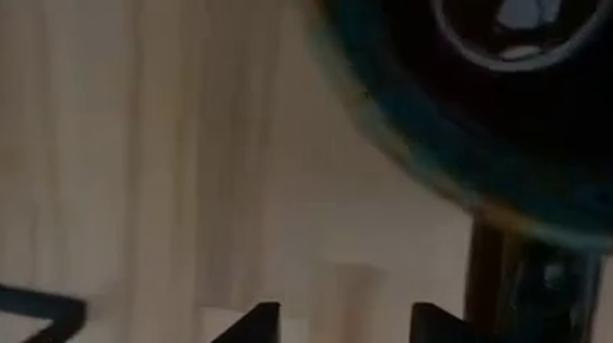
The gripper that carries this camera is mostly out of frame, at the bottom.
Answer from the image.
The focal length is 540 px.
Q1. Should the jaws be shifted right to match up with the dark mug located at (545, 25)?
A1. Yes

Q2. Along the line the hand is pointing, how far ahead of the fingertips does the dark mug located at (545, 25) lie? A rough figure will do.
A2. Close to 7 cm.

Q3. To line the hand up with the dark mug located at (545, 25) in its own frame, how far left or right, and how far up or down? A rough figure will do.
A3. Move 6 cm to the right and 6 cm up.

